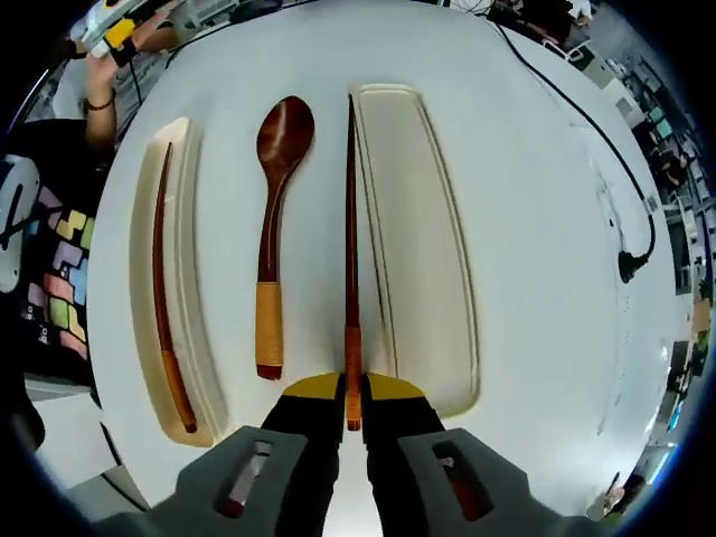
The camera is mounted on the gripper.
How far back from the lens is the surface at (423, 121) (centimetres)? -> 14.6 centimetres
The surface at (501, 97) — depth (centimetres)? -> 15.9 centimetres
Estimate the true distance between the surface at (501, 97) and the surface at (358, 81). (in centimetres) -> 14.7 centimetres
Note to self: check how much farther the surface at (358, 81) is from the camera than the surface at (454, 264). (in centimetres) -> 2.7 centimetres
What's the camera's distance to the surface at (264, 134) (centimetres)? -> 13.1 centimetres
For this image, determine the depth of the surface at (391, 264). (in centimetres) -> 12.8 centimetres
